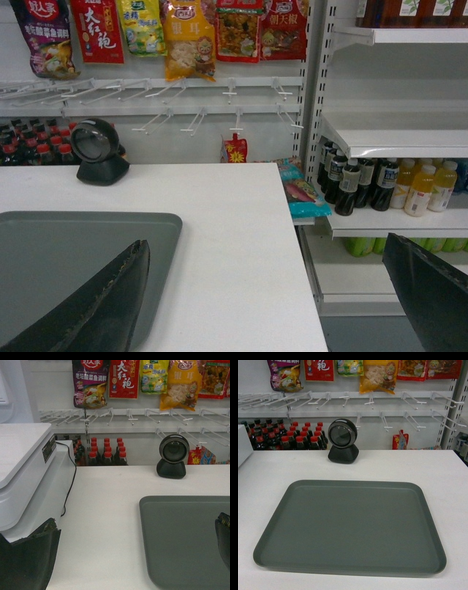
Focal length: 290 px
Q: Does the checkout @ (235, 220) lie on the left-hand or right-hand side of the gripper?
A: left
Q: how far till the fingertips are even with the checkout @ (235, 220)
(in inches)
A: 13.2 in
